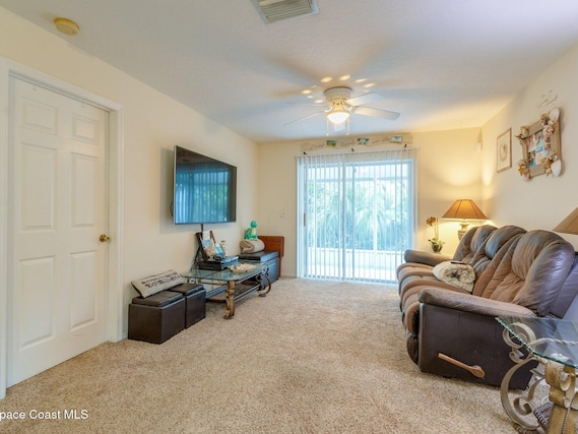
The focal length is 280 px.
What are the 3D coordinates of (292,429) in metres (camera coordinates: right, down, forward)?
(0.01, 1.10, 1.46)

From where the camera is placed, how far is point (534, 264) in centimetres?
191

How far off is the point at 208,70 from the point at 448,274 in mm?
2921

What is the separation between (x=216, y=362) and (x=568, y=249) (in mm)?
2458

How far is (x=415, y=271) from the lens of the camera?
3117 millimetres

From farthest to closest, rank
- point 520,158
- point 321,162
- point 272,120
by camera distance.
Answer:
point 321,162 > point 272,120 > point 520,158

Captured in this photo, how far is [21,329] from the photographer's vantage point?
180 centimetres

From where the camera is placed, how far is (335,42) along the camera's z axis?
2081mm

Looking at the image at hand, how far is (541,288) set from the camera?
1798 millimetres

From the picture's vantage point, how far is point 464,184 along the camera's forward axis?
428cm

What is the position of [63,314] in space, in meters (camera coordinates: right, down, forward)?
(-1.73, 0.75, 2.06)

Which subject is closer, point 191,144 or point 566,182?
point 566,182

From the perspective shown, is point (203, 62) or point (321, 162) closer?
point (203, 62)

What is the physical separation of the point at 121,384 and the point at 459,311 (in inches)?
88.8

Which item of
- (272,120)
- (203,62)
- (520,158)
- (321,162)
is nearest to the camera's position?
(203,62)

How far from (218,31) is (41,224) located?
6.07ft

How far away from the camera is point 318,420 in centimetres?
153

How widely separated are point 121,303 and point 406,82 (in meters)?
3.35

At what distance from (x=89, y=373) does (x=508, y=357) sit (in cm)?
279

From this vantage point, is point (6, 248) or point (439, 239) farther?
point (439, 239)

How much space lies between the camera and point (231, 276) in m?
3.07

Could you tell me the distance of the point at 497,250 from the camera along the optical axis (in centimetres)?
262

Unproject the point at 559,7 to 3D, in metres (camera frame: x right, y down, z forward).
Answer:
(1.61, -1.25, 1.76)
